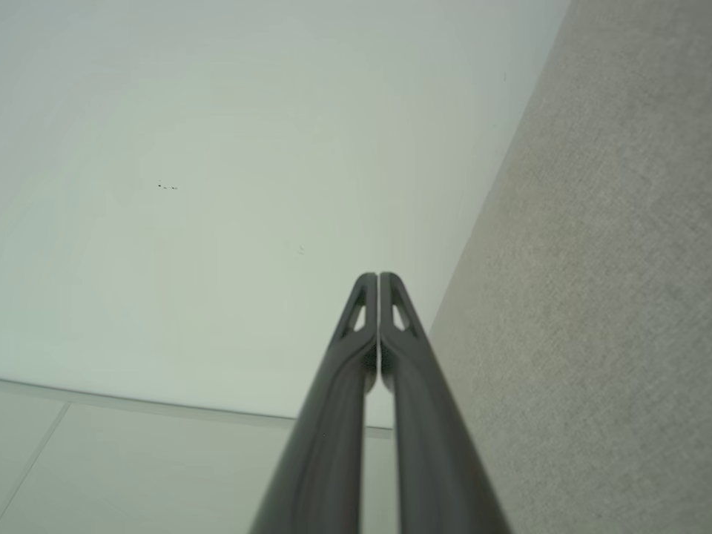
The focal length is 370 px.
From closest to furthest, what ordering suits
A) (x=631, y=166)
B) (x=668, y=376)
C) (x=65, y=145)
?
(x=668, y=376) < (x=631, y=166) < (x=65, y=145)

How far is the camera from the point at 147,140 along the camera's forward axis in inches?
24.90

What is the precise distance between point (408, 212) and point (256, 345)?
53.0cm

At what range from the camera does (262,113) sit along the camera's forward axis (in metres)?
0.59

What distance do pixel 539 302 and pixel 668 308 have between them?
10.3 centimetres

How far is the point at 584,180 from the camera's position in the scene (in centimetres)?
23.0

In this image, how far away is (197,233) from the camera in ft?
2.43

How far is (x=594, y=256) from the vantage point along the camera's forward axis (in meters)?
0.21

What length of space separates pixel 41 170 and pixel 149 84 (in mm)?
298

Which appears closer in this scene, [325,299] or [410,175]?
[410,175]

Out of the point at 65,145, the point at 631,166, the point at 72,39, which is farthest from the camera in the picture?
the point at 65,145

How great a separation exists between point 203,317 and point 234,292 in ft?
0.42

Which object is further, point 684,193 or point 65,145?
point 65,145

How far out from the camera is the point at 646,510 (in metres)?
0.15

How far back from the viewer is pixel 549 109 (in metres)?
0.29

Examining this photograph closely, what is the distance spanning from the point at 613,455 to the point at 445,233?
54.2 centimetres

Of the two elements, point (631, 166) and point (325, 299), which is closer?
point (631, 166)

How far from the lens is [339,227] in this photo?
0.70 metres

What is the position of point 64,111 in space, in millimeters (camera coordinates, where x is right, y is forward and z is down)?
(-497, 614, -265)

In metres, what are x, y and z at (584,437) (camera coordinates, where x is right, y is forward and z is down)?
(0.129, 0.195, 0.096)

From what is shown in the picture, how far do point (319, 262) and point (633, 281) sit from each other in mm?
622

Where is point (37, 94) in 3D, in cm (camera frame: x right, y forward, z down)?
(-53.3, 59.9, -28.8)

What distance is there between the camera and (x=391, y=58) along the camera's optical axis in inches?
20.56
